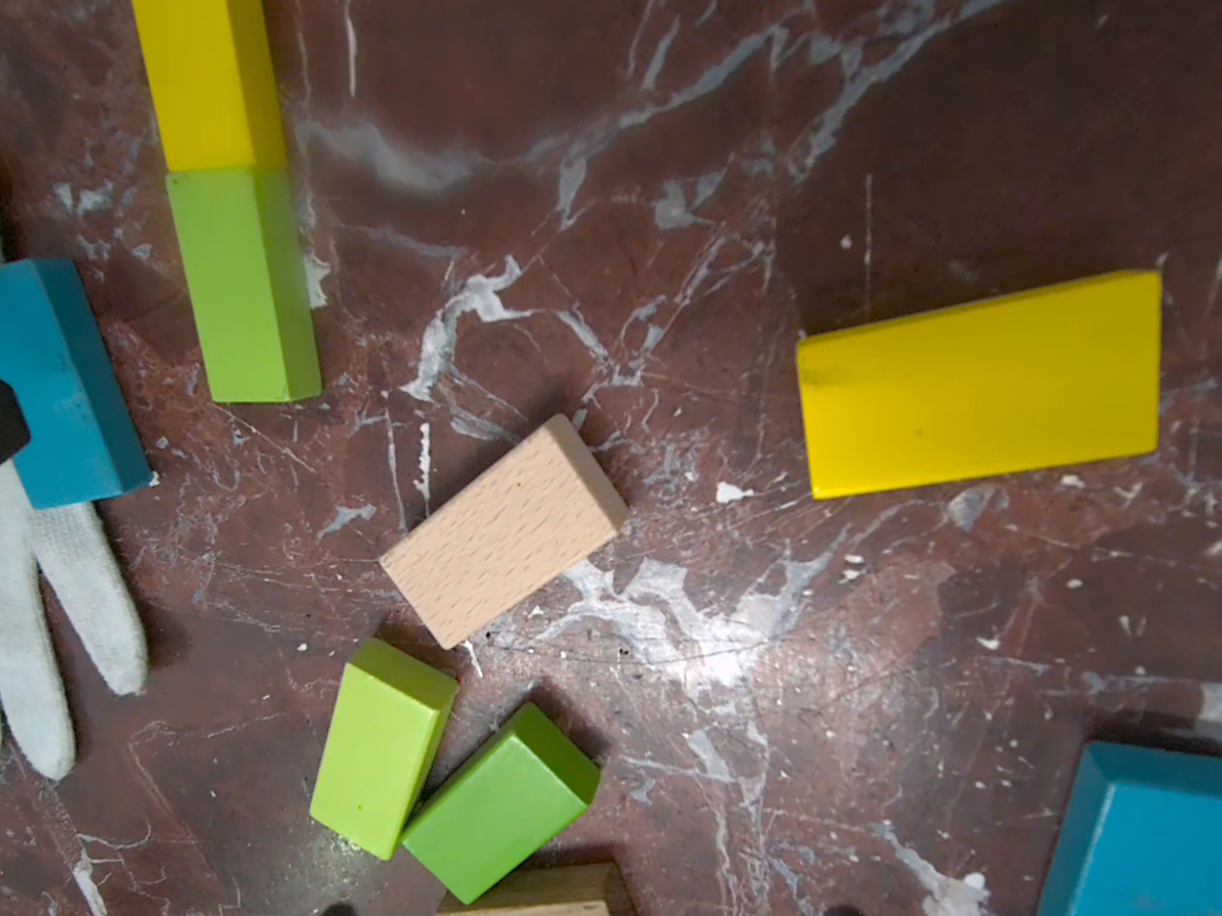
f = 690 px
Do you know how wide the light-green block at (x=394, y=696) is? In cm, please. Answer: around 3.2cm
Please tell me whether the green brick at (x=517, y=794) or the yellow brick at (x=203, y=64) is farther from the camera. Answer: the green brick
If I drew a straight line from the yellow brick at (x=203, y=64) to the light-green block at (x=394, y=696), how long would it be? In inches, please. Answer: around 5.8in
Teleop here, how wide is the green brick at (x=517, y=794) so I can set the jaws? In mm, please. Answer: around 30mm
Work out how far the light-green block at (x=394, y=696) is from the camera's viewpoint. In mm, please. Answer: around 193mm
